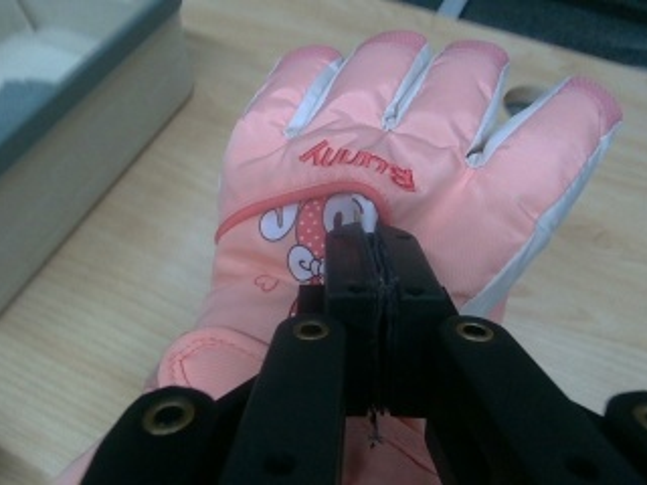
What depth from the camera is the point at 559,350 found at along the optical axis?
9.79 inches

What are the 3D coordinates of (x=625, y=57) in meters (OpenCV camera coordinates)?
(0.903, -0.554, 1.304)

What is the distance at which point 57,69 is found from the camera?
35.1cm

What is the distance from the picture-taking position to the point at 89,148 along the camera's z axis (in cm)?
25.8

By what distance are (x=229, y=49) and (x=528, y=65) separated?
25.7 cm

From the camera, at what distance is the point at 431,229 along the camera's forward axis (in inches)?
5.37

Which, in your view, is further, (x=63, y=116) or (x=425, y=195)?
(x=63, y=116)

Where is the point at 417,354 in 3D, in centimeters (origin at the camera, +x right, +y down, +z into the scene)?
(1.7, 2.0, 7.9)

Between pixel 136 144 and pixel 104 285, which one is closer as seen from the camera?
pixel 104 285

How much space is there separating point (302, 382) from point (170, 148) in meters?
0.290

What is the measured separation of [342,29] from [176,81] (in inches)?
6.50

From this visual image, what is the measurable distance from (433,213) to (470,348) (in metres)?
0.075

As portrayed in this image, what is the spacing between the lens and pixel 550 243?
0.284 metres

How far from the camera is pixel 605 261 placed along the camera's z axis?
279 mm

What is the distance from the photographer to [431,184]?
5.38 inches

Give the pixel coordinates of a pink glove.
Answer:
(421, 122)

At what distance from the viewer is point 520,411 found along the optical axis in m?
0.055
